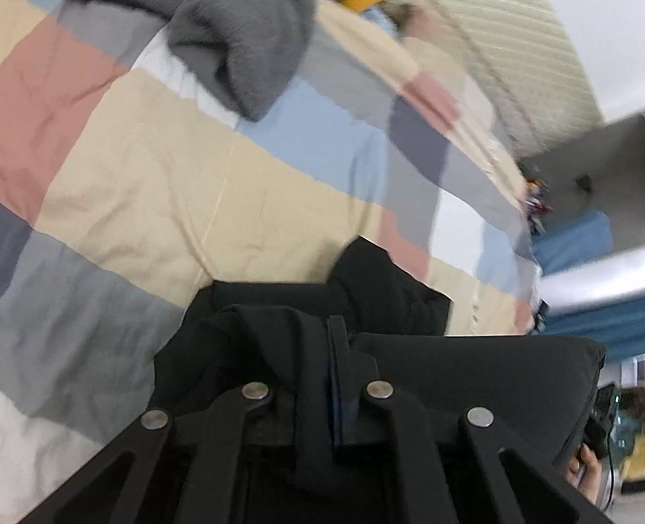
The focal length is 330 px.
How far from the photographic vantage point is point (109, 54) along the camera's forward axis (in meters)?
0.263

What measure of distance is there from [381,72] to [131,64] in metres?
0.486

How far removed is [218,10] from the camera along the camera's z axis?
284 millimetres

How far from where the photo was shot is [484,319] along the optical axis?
67.3cm

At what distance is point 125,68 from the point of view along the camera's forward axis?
0.913 feet

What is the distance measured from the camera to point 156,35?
304mm

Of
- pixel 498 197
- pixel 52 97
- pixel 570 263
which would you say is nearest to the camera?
pixel 52 97

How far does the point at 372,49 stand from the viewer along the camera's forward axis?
0.552 metres

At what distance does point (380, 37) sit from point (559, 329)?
2.067 metres

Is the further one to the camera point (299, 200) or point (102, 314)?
point (299, 200)

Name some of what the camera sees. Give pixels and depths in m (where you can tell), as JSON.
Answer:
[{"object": "patchwork duvet", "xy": [142, 171], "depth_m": 0.281}, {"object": "black padded jacket", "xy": [449, 367]}, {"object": "cream headboard", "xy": [502, 17], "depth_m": 0.715}]

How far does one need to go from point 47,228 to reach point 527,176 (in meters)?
1.678

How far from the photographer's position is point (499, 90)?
967 mm

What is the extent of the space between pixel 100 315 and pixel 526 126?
1467 mm

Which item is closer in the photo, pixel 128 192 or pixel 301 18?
pixel 128 192

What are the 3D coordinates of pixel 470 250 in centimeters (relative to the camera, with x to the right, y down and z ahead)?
(33.0, -2.3, 67.4)

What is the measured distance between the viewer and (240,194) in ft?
1.185

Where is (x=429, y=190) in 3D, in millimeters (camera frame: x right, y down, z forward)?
(217, -142, 619)
